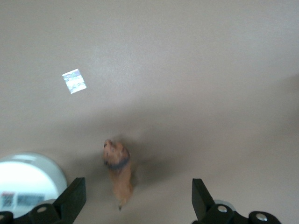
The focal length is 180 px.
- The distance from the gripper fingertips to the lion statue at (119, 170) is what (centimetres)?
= 6.9
